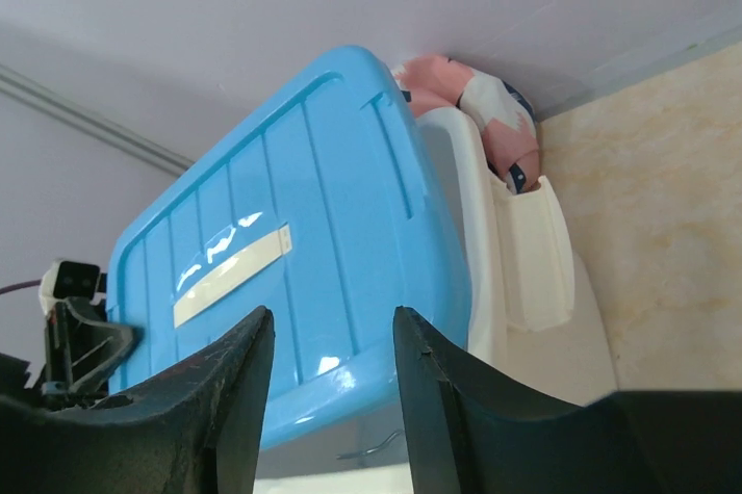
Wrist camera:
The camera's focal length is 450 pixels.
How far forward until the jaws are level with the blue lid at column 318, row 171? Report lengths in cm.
14.5 cm.

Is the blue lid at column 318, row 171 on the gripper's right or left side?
Left.

